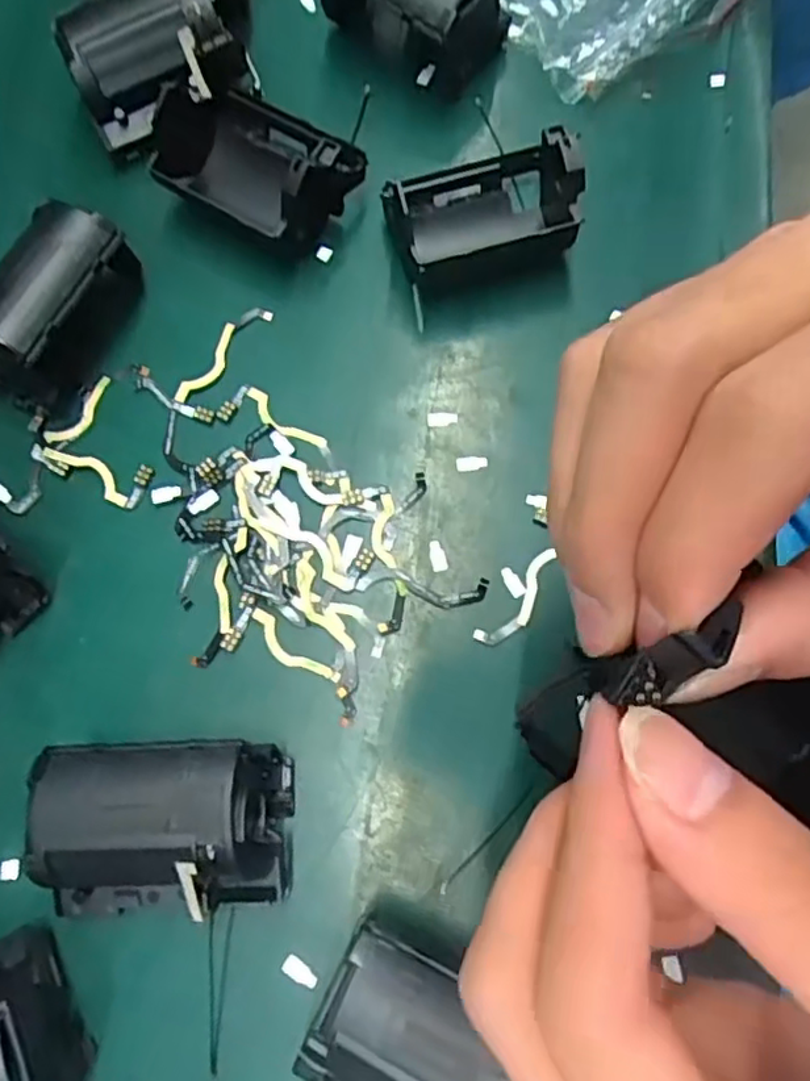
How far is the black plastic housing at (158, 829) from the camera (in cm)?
22.7
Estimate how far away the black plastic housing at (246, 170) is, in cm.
29.9
